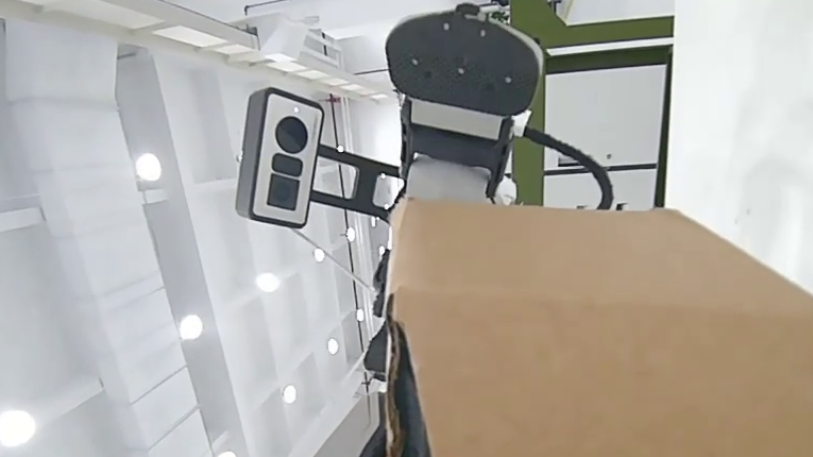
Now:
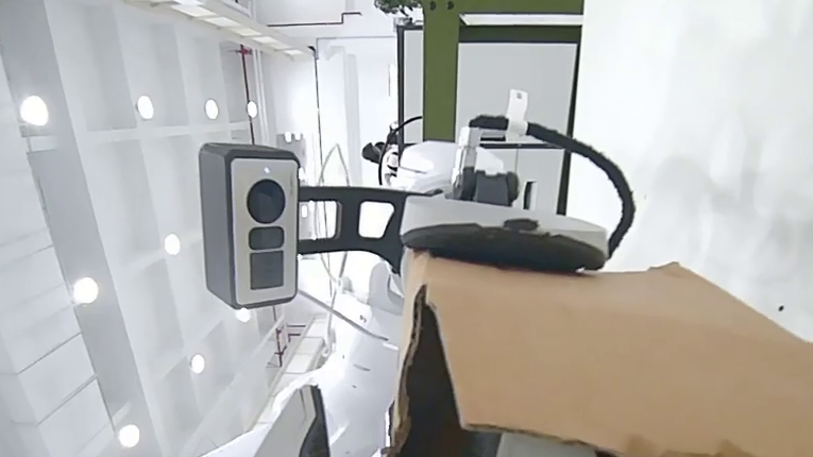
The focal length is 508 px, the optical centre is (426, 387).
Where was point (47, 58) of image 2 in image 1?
[159, 120]
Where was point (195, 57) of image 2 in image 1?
hidden
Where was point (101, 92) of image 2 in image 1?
[206, 147]
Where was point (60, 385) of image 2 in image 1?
[168, 413]
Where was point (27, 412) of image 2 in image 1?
[139, 438]
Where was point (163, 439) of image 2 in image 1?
out of view
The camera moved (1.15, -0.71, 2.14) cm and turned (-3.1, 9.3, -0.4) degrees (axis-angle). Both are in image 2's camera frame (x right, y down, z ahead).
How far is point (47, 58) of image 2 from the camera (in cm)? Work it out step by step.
Match in image 1: (159, 120)
Lens distortion: too large to triangulate
Depth ≈ 374.4 cm
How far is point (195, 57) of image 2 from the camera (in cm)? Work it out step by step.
Match in image 1: hidden, so can't triangulate
Depth ≈ 524.3 cm
